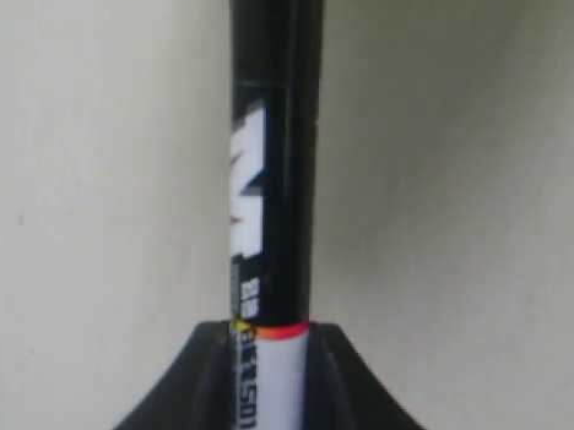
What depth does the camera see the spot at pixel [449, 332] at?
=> The spot at pixel [449, 332] sits about 14.5 cm away.
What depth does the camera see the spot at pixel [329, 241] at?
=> The spot at pixel [329, 241] sits about 14.6 cm away.
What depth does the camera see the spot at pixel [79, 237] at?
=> The spot at pixel [79, 237] sits about 17.1 cm away.
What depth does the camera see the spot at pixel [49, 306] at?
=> The spot at pixel [49, 306] sits about 18.6 cm away.
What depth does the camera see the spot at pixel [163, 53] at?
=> The spot at pixel [163, 53] sits about 14.1 cm away.
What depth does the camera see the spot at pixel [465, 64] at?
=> The spot at pixel [465, 64] sits about 12.1 cm away.
